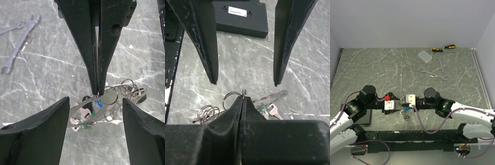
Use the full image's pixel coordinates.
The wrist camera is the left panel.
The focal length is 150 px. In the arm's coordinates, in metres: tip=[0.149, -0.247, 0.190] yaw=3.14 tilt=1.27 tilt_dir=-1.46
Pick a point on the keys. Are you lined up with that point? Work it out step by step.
Keys: pixel (85, 113)
Going straight down, the gripper lands at: (126, 120)
Offset right in the picture ≈ -0.087 m
Offset up in the picture ≈ 0.018 m
Picture right, in the arm's axes = (cos(yaw), sin(yaw)) = (cos(3.14), sin(3.14)) = (-1.000, 0.002)
Picture up, in the arm's axes = (-sin(yaw), cos(yaw)) = (-0.002, -1.000)
Move = offset right · picture right + offset up · picture up = -0.087 · (-1.000, 0.002) + 0.018 · (-0.002, -1.000) = (0.087, -0.018) m
New position = tip + move = (0.149, -0.247) + (0.087, -0.018) = (0.236, -0.265) m
Distance to move = √(0.087² + (-0.018)²) = 0.089 m
Lined up (within 0.02 m)? 0.089 ≥ 0.02, so no
